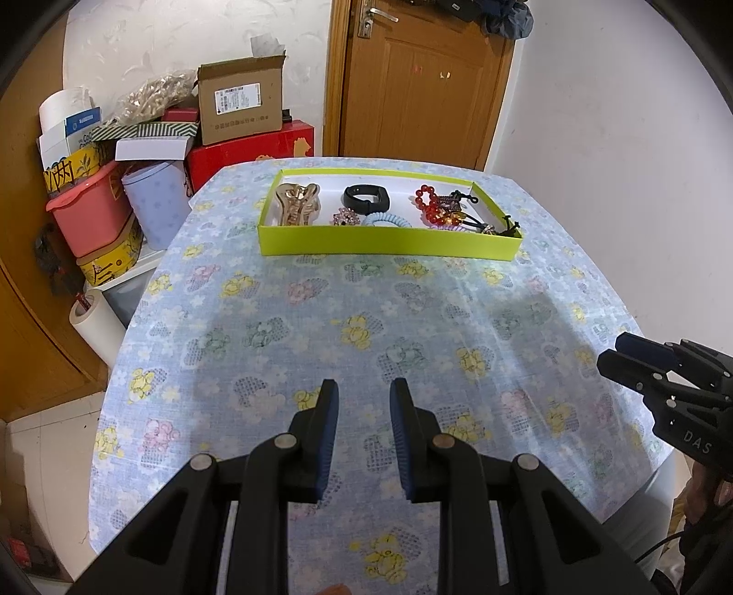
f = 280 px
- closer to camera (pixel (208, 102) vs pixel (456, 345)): pixel (456, 345)
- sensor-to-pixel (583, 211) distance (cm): 93.2
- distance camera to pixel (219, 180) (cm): 38.1
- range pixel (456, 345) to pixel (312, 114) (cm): 99.3
